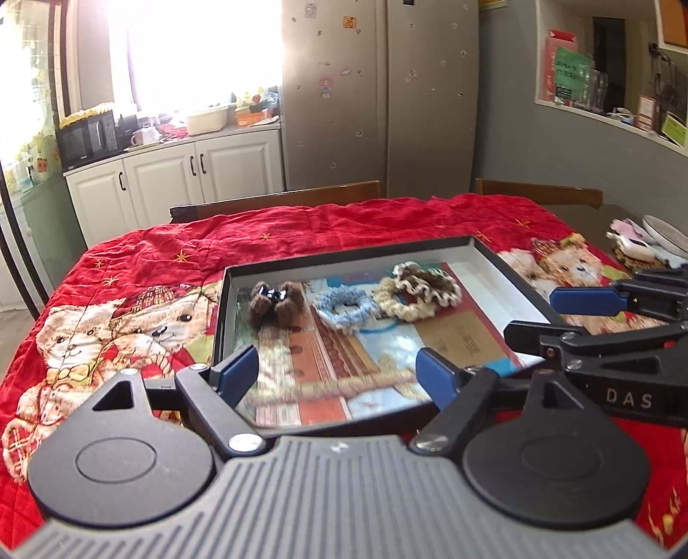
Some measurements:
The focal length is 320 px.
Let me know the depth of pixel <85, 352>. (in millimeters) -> 277 millimeters
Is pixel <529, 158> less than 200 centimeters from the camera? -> yep
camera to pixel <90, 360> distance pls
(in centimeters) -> 27.0 centimeters
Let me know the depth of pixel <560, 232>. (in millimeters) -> 488 millimeters
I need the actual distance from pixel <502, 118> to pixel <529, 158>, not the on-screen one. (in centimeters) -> 25.3 centimeters
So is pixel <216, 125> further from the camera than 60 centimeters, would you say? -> yep
